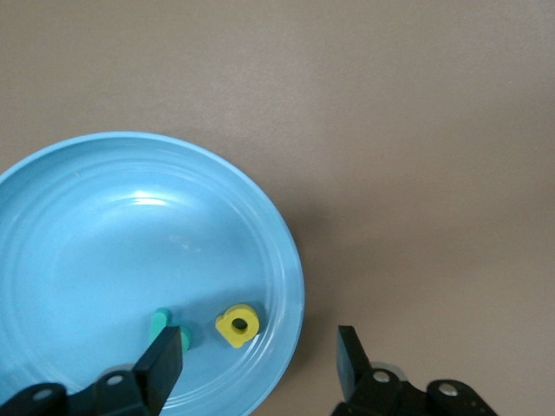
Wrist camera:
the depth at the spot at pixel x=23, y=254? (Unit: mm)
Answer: 198 millimetres
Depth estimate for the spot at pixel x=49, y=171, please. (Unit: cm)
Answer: 19 centimetres
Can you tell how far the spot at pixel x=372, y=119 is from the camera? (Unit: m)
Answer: 0.22 metres
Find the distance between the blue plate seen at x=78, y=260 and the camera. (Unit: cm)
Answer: 21 centimetres
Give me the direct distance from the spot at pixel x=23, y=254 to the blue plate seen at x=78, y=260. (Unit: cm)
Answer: 3 centimetres
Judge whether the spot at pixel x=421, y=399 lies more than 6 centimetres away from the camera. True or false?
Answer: true
